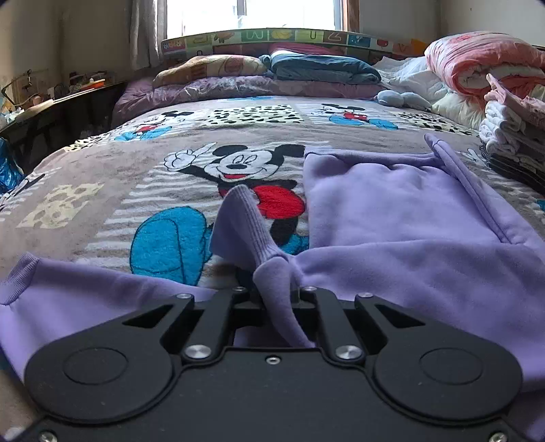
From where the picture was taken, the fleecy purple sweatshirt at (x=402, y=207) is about 22.5 centimeters away.
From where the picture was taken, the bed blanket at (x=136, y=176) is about 34.3 centimeters away.
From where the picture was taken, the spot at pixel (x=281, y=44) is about 126.3 centimeters away.
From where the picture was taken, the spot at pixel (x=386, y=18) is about 119.1 centimeters away.
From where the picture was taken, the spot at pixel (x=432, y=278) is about 13.6 centimeters away.
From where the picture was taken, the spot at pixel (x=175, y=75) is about 108.1 centimeters away.
